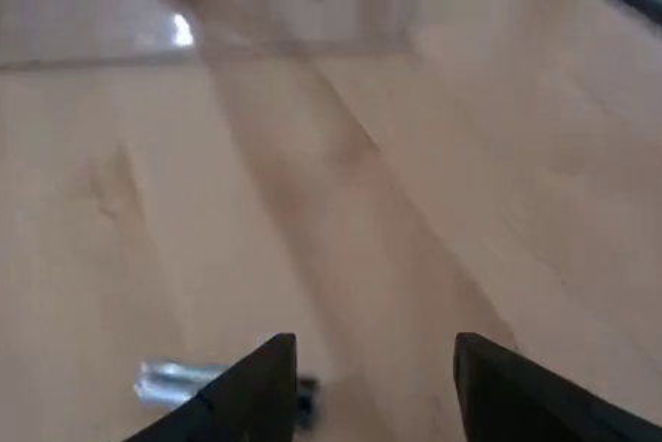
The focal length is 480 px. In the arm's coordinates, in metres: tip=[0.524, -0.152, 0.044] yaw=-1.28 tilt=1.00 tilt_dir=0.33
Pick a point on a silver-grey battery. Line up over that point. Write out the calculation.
Silver-grey battery: pixel (179, 384)
Going straight down, the gripper lands at: (370, 402)
Gap right in the image: about -0.053 m
Gap up in the image: about 0.005 m
Image right, in the arm's axes = (cos(yaw), sin(yaw)) = (cos(-1.28), sin(-1.28)) = (0.287, -0.958)
Image up, in the arm's axes = (-sin(yaw), cos(yaw)) = (0.958, 0.287)
Move = gap right * image right + gap up * image up = -0.053 * (0.287, -0.958) + 0.005 * (0.958, 0.287) = (-0.010, 0.052) m
Target = tip + move = (0.524, -0.152) + (-0.010, 0.052) = (0.514, -0.100) m
Distance to move = sqrt((-0.010)^2 + 0.052^2) = 0.053 m
Lined up to begin with (within 0.02 m)? 0.053 >= 0.02, so no
